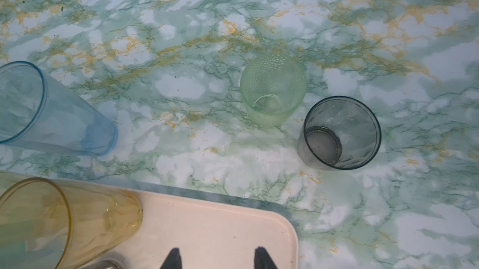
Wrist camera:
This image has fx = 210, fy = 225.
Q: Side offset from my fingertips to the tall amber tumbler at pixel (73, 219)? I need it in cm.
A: left by 11.1
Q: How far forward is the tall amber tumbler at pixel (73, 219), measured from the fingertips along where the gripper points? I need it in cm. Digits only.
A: 6.0
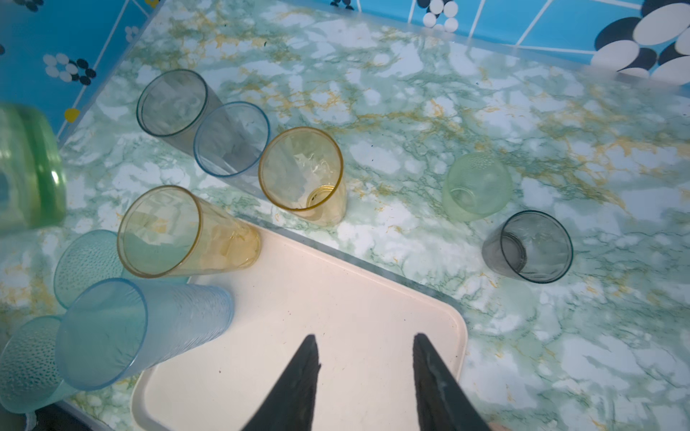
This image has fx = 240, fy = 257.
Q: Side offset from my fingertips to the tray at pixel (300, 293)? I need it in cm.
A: left by 8.3
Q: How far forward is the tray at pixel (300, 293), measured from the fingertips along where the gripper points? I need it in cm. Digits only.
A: 19.2
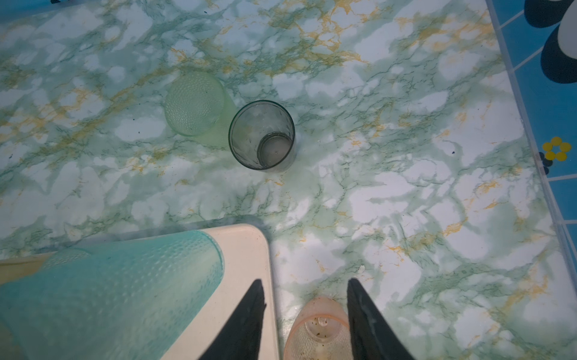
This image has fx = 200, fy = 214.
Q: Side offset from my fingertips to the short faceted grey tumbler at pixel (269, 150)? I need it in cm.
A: left by 4.6
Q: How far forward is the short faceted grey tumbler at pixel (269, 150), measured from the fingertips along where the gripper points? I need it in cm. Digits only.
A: 21.5
